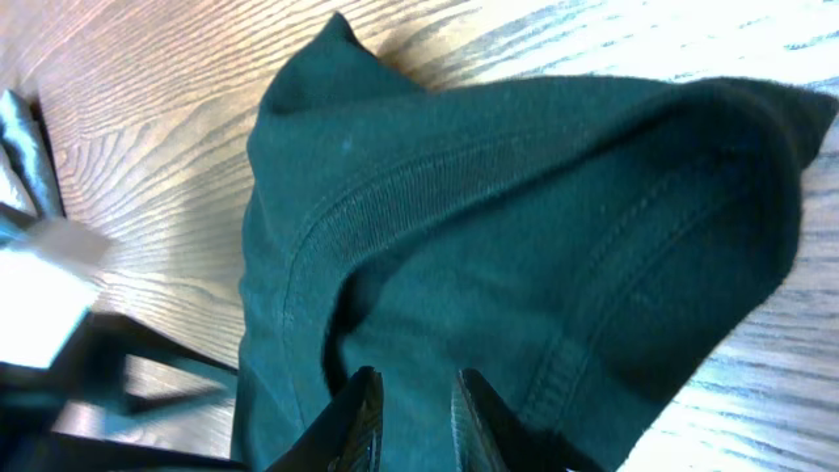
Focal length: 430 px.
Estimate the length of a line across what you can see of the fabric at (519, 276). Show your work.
Actual size ≈ 22.1 cm
Endpoints: (243, 234), (747, 312)
Size in the image = √((747 − 243)² + (312 − 234)²) = 510 px
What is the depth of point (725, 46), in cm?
11.9
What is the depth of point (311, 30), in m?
0.207
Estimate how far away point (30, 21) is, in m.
0.414
